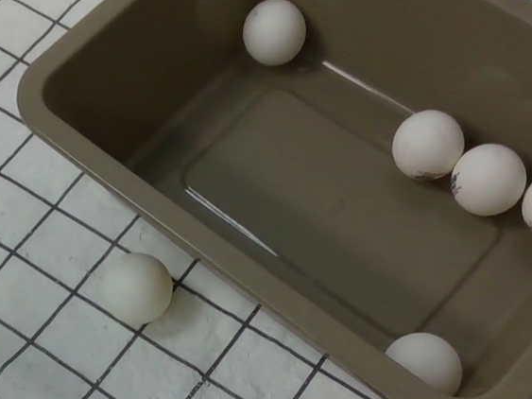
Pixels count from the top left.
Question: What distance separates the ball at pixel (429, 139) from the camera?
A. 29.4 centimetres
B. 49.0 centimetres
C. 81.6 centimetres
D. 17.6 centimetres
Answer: B. 49.0 centimetres

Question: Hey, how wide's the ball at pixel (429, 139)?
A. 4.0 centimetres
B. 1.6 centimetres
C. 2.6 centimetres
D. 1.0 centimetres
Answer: A. 4.0 centimetres

